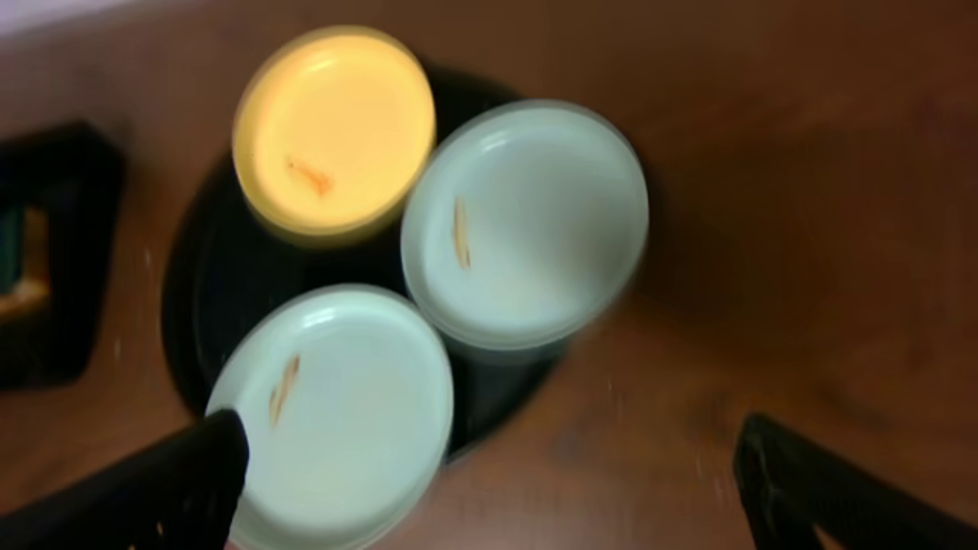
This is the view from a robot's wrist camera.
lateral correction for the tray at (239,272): left
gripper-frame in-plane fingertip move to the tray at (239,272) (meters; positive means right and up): (-0.218, -0.108)
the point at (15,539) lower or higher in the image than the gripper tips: lower
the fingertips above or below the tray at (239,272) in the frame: below
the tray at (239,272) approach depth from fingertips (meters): 0.321
